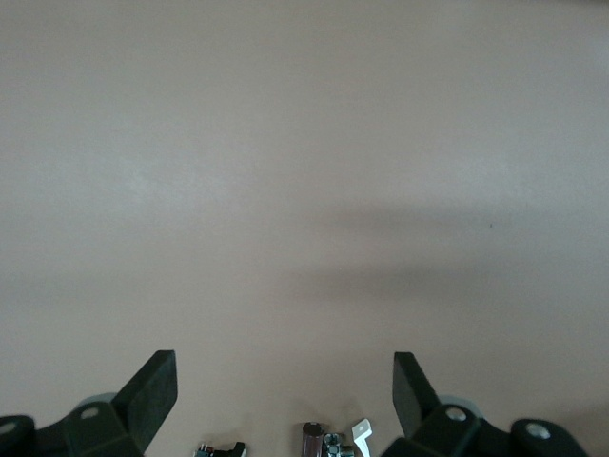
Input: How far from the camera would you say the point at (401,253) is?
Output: 0.48 m.
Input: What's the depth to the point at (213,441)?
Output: 0.49 m.
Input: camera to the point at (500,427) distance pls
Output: 0.51 m.
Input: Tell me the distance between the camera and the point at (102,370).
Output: 0.47 m.
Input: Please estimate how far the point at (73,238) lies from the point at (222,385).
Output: 0.26 m.
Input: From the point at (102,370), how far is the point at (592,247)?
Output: 0.67 m.
